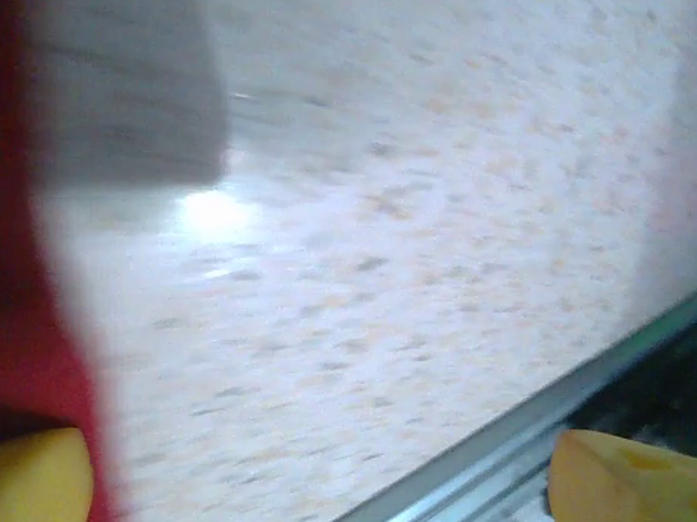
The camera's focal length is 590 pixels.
what is distance of the surface at (x=479, y=73) to the camera
(Unit: cm) Tell me briefly.
The camera is 12.7 cm from the surface at (x=479, y=73).
Tell which is farther away: the surface at (x=383, y=85) or the surface at (x=296, y=518). Tell me briefly.
The surface at (x=296, y=518), by depth.
What depth would a depth sensor at the camera report for the surface at (x=360, y=478) in cm? Tell me briefly.
18.4 cm from the camera.
Measure how far the surface at (x=160, y=147) and the surface at (x=360, y=478) are from each other. (Unit: cm) Tell me briefly.
They're about 13.1 cm apart.
Q: distance between the surface at (x=296, y=518) and the surface at (x=223, y=146) in cm? Tell me briefly.
They're about 12.0 cm apart.
Tell me the distance from the viewpoint to the surface at (x=160, y=147). (Unit: cm) Tell me briefly.
9.0 cm or so.
Check whether the distance from the camera to the surface at (x=223, y=146) exceeds 7.2 cm. True or false?
True.
depth of the surface at (x=107, y=243)
(Unit: cm) Tell me briefly.
Depth: 9.3 cm.
